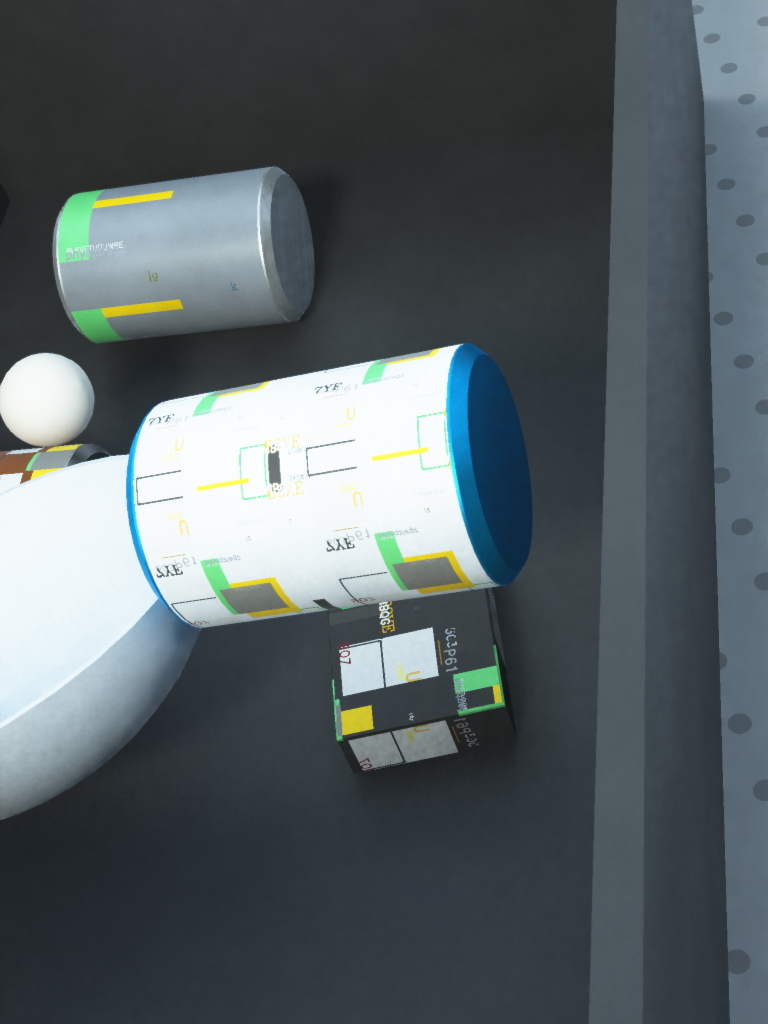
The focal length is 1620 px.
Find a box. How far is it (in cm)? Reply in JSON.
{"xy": [419, 678], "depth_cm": 61.0}
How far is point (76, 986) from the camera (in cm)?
59.3
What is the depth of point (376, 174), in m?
0.856
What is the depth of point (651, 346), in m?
0.437
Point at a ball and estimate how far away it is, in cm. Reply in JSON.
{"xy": [46, 400], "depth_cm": 66.9}
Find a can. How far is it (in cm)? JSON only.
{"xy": [332, 489], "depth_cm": 46.7}
